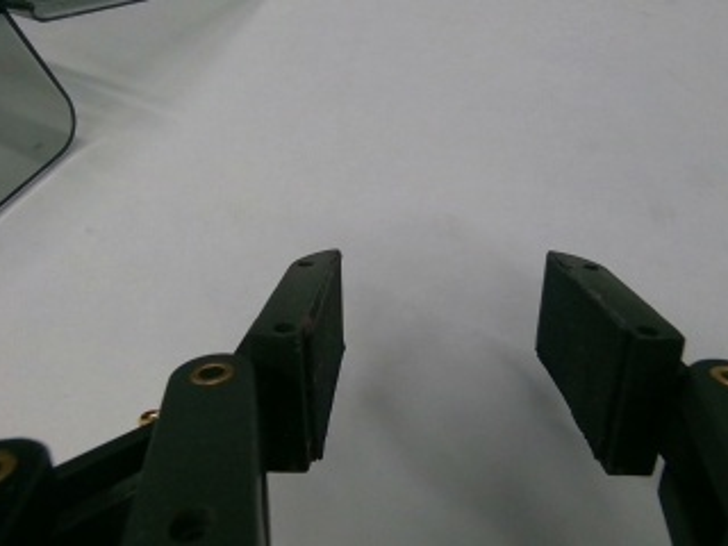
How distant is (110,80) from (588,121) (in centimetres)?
18.2

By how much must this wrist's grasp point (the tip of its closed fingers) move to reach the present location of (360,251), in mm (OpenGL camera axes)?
(-18, 13, -29)

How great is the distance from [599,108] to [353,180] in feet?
0.28

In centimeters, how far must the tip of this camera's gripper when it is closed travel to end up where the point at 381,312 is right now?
2.1

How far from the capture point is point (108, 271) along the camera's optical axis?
14.9 centimetres

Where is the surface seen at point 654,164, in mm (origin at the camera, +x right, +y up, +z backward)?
(88, 33, -142)

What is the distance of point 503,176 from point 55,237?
0.459ft

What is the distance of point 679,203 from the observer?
134 mm

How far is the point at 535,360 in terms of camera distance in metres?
0.12

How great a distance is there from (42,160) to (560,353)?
18.4 centimetres

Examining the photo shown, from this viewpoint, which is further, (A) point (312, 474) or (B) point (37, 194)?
(B) point (37, 194)

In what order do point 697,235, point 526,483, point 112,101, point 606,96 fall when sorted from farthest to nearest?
point 112,101 → point 606,96 → point 697,235 → point 526,483

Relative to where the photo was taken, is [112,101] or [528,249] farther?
[112,101]

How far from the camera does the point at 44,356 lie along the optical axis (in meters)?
0.14

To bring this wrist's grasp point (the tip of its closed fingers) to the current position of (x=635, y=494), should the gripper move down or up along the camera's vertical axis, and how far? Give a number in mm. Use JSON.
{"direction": "down", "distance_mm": 39}

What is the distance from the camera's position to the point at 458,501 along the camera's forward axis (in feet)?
0.33

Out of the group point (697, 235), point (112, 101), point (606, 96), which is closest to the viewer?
point (697, 235)

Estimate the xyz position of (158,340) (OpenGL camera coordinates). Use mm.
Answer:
(-54, -18, -133)

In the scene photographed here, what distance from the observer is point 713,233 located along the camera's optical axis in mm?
127

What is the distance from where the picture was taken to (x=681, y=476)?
0.06 metres

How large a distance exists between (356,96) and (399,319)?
9.2 centimetres

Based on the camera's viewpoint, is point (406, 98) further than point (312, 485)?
Yes

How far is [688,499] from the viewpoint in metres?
0.06

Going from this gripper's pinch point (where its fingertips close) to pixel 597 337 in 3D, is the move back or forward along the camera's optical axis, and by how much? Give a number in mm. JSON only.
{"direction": "back", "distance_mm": 38}

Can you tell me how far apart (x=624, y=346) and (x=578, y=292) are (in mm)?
15

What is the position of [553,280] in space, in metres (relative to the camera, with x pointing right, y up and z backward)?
(0.035, -0.001, -0.090)

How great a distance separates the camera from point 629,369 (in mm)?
66
